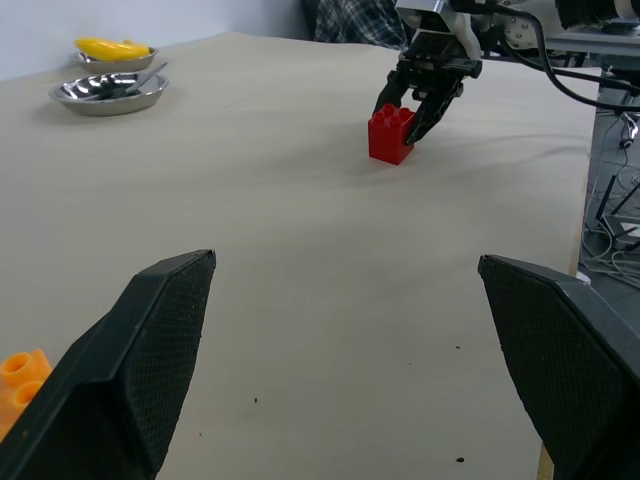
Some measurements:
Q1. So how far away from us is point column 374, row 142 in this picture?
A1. Approximately 36.2 centimetres.

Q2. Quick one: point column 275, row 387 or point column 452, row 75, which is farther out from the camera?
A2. Point column 452, row 75.

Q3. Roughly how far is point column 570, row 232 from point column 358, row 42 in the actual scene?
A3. Approximately 79.6 centimetres.

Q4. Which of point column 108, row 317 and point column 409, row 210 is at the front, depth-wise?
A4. Point column 108, row 317.

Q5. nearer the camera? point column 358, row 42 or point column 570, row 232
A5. Point column 570, row 232.

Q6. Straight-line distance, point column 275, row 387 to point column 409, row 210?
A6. Approximately 17.3 centimetres.

